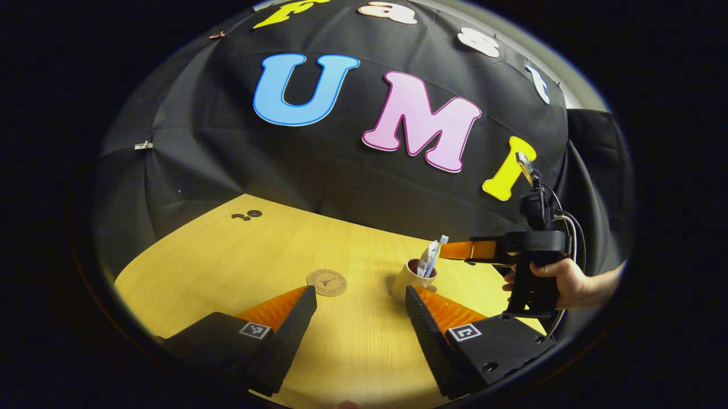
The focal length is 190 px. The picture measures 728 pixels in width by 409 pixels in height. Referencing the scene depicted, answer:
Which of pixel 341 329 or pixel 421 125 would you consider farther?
pixel 421 125

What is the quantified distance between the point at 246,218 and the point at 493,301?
0.854 m

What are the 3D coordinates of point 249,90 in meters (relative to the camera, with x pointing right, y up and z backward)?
(-0.414, 0.488, -0.417)

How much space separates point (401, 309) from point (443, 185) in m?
0.486

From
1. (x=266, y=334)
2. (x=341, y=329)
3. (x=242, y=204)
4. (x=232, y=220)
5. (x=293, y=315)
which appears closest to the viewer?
(x=266, y=334)

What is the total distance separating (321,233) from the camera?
0.564 metres

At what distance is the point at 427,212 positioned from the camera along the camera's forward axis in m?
0.665

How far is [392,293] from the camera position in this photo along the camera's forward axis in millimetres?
377

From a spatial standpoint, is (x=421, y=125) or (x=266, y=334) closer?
(x=266, y=334)

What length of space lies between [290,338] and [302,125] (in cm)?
61.3

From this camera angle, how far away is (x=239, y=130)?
1.637 ft

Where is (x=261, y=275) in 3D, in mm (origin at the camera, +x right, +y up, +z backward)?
(-217, -159, -315)

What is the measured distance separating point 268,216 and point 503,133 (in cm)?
92.7

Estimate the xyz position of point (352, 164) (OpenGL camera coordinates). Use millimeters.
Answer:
(-39, 170, -590)

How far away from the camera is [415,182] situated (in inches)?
24.09

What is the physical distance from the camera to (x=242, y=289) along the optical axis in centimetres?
25.9

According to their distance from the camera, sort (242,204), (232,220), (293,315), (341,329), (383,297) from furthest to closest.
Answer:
(242,204) → (232,220) → (383,297) → (341,329) → (293,315)

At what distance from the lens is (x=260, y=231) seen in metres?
0.459

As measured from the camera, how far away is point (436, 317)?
9.1cm

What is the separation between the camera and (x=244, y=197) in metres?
0.618

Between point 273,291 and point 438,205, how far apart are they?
2.014 ft

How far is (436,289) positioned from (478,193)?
0.448 meters

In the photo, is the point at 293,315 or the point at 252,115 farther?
the point at 252,115
